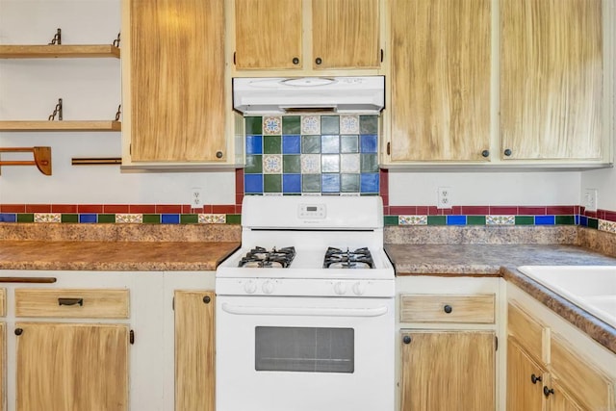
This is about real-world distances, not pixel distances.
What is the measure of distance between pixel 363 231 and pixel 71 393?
1.43 metres

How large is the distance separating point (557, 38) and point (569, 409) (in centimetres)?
152

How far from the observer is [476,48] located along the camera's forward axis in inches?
82.4

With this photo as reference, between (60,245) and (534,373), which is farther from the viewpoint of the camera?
(60,245)

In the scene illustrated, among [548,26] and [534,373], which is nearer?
[534,373]

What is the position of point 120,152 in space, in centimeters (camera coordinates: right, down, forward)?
(-98, -28, 253)

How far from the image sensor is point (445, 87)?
2102mm

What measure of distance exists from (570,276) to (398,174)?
951 mm

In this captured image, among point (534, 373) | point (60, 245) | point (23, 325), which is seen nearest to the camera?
point (534, 373)

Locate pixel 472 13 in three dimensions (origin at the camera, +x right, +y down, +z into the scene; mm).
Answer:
(710, -829, 2090)

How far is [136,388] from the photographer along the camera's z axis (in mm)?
1948

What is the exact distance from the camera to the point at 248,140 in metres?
2.49

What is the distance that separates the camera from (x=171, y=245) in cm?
236

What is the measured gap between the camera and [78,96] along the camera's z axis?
98.3 inches

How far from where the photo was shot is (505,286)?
1835 mm

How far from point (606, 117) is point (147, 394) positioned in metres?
2.24

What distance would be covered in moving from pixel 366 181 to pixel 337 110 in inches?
15.7

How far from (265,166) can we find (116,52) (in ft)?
2.97

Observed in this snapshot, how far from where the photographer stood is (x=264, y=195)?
2.48 metres

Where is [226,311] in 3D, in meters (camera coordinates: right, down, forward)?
(-0.31, 0.40, 1.84)

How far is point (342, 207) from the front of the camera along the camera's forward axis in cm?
234

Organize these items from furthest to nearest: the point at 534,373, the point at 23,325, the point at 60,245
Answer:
1. the point at 60,245
2. the point at 23,325
3. the point at 534,373

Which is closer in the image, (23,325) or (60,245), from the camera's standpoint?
(23,325)
